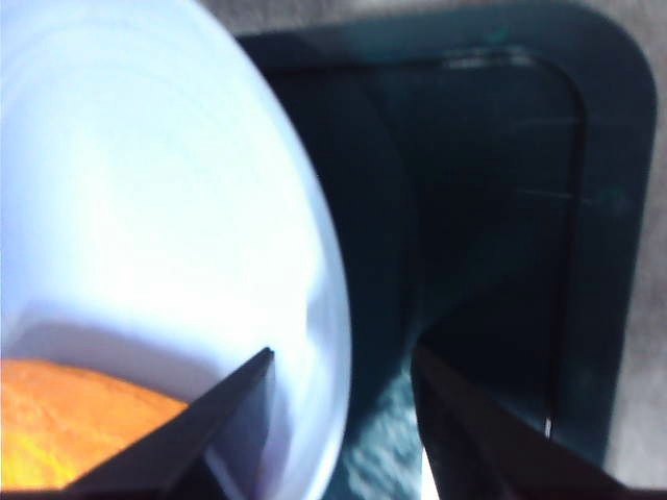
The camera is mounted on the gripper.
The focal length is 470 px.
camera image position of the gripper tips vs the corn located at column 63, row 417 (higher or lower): higher
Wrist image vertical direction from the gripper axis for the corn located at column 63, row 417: down
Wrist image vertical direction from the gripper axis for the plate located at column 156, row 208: up
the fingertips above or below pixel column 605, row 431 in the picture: above
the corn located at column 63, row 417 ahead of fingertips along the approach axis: 0.014 meters
